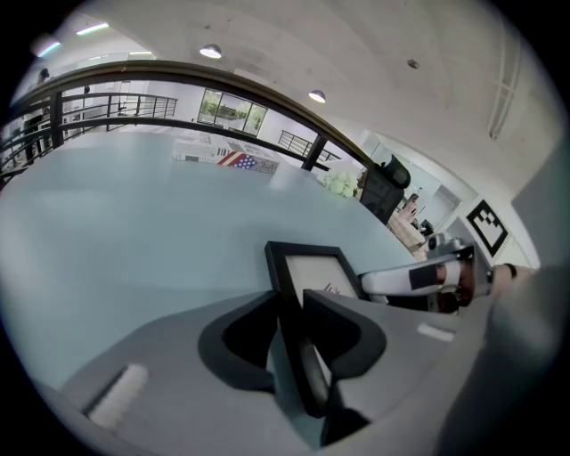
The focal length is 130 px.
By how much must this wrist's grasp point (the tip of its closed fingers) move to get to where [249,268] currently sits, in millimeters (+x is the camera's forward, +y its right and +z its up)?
(9, -42, 12)

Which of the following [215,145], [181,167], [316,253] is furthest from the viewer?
[215,145]

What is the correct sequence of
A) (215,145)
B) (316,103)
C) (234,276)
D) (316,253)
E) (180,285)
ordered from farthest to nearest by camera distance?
(316,103) → (215,145) → (316,253) → (234,276) → (180,285)

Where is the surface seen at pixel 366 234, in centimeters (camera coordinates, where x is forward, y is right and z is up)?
(31.0, 20.4, -2.6)

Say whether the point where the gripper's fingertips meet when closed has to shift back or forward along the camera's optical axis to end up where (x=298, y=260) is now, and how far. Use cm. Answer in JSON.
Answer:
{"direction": "forward", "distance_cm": 3.1}

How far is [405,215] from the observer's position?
4.243ft

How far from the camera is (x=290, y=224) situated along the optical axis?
7.94 inches

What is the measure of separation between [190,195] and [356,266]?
26.3cm

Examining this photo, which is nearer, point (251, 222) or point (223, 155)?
point (251, 222)

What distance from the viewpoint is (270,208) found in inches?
8.38

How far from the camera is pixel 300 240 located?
184 mm

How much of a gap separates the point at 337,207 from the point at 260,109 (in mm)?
6333

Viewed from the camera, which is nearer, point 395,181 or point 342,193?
point 342,193

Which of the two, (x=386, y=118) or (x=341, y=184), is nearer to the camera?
(x=341, y=184)

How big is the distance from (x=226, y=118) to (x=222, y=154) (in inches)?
243.14

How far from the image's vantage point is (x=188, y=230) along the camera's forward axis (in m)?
0.119

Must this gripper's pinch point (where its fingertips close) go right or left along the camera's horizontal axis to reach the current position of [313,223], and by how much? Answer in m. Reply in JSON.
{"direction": "right", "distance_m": 0.039}

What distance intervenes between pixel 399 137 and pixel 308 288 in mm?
3911

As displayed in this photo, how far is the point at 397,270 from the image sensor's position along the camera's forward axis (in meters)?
0.100

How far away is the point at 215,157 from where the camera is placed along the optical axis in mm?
246

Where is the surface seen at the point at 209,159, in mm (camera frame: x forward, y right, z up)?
(242, -161, 136)

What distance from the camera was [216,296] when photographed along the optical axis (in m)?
0.088

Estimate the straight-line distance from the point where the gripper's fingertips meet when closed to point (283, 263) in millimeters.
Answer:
24

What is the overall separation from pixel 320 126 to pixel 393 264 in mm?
678

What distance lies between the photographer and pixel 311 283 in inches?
4.90

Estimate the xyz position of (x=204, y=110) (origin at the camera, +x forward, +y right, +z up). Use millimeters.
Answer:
(3698, -3151, 4377)

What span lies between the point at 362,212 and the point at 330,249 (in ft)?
1.270
